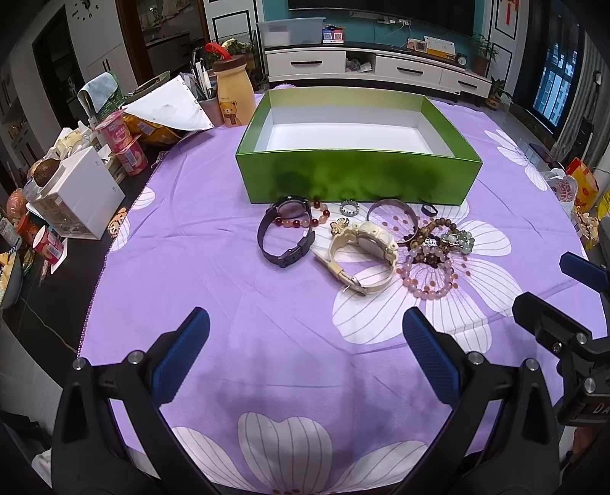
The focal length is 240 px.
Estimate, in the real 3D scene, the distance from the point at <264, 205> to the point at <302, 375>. 191 millimetres
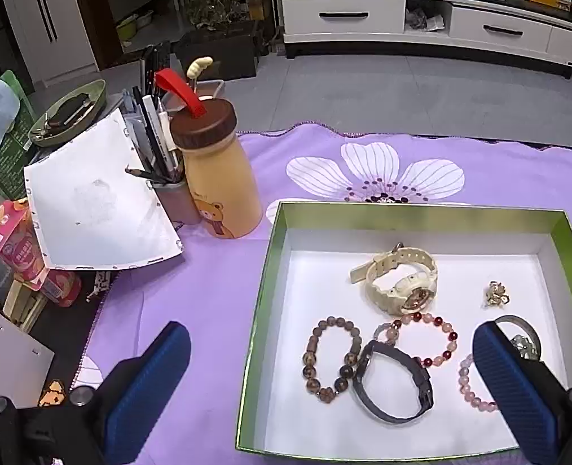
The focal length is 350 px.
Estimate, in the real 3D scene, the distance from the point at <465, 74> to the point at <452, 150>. 1385 millimetres
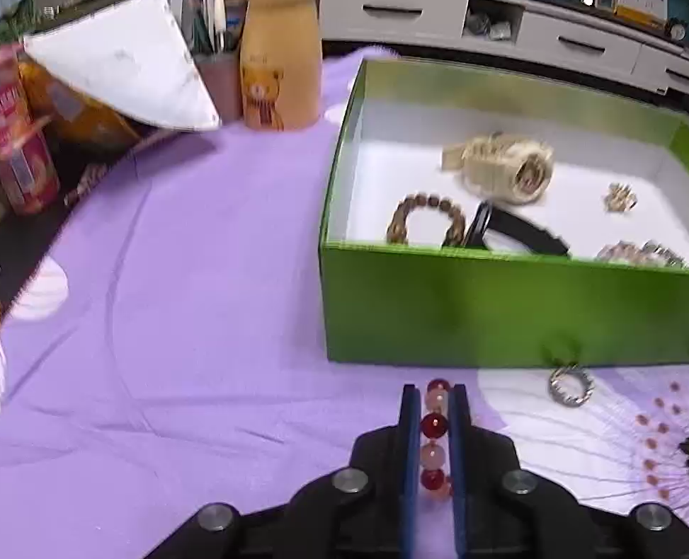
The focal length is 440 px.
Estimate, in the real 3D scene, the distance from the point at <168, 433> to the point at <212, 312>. 68 millimetres
